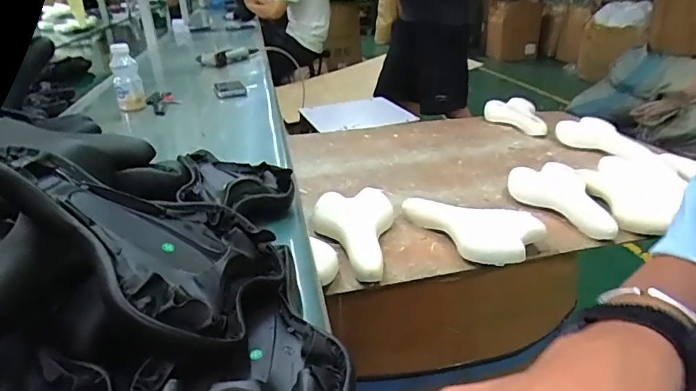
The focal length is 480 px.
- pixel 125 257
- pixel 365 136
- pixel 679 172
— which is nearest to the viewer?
pixel 125 257

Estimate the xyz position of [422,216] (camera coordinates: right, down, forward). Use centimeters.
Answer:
(14.6, 4.1, 93.7)

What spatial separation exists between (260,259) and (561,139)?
3.940 ft

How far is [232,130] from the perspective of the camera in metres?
1.354

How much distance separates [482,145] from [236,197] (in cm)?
89.0

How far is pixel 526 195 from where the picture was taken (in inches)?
39.82

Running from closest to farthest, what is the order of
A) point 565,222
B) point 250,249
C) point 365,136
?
point 250,249, point 565,222, point 365,136

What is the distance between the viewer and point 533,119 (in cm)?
153.5

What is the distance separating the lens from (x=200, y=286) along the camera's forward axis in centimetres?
36.9

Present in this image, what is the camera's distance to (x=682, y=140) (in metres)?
2.416

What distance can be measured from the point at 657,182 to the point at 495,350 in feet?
1.691

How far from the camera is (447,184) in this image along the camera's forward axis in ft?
3.763

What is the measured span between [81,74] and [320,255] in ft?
5.064

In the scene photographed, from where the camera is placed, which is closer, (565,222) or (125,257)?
(125,257)

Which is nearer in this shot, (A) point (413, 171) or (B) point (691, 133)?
(A) point (413, 171)

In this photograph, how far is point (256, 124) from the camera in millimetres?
1277

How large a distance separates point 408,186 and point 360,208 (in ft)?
0.864

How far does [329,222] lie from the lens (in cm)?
89.6

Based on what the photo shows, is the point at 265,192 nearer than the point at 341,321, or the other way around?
the point at 265,192

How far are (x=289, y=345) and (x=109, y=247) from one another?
6.17 inches

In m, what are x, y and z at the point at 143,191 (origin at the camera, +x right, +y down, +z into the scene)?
(-0.237, -0.005, 0.552)

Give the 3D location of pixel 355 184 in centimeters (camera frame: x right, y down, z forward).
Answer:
(1.8, -2.6, 115.7)

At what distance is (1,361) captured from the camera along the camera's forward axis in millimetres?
380
